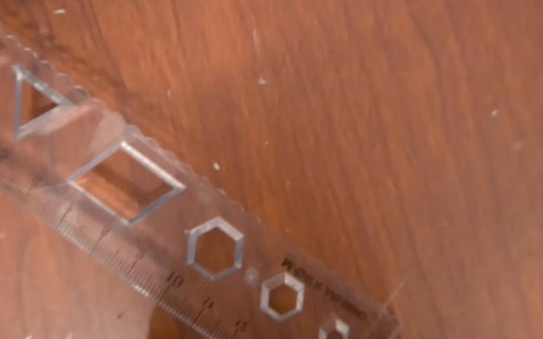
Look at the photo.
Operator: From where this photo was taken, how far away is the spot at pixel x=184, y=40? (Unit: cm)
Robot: About 9.3 cm.
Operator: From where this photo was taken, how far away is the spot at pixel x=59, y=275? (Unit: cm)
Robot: About 9.8 cm.
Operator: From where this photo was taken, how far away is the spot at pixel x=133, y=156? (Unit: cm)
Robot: About 9.6 cm.
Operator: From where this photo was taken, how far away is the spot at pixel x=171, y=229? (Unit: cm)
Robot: About 9.7 cm.
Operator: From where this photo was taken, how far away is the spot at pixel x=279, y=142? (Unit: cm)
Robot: About 9.5 cm.
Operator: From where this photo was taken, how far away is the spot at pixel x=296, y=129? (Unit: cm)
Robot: About 9.5 cm.
